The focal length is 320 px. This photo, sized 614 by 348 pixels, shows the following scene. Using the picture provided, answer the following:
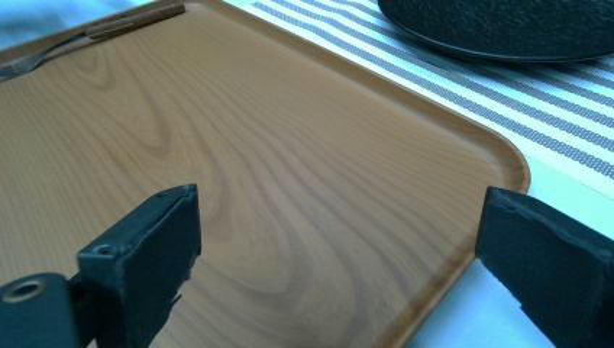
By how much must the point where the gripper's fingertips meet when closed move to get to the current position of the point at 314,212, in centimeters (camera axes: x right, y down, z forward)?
(-0.5, 1.3, 4.8)

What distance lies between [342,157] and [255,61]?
5.05 inches

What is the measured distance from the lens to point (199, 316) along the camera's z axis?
0.129 meters

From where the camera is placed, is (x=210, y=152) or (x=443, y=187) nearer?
(x=443, y=187)

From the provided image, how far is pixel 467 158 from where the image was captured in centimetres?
17.8

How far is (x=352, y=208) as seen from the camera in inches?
6.32

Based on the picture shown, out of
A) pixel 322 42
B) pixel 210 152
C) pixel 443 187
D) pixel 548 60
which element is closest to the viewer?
pixel 443 187

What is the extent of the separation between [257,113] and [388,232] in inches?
4.70

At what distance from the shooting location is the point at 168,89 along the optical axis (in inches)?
9.45

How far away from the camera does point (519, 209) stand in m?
0.077

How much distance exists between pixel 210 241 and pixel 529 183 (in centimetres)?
15.9

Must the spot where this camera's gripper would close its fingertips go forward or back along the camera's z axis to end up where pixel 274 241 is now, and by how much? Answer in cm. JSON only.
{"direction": "forward", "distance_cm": 3.8}

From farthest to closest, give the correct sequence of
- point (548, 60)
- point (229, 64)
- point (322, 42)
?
point (322, 42), point (229, 64), point (548, 60)

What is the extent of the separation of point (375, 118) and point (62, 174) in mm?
195

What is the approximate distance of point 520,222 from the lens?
0.076m

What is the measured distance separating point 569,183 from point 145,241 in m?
0.205

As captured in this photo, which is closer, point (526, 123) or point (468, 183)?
point (468, 183)

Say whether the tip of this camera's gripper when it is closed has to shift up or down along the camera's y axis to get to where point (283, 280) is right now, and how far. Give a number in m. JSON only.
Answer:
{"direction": "down", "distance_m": 0.040}

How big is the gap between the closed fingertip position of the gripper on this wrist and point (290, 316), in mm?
56

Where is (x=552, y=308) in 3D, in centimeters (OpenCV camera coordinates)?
(5.3, 2.9, 6.7)

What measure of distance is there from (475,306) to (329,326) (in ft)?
0.202

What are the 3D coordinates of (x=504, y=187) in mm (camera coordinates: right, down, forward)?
(103, 7, 163)

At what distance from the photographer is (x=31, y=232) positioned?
161 mm

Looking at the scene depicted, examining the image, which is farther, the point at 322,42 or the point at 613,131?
the point at 322,42

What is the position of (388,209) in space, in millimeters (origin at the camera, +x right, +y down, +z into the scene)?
(42, 18, 159)

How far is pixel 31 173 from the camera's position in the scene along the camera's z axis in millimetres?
189

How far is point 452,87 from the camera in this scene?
0.231m
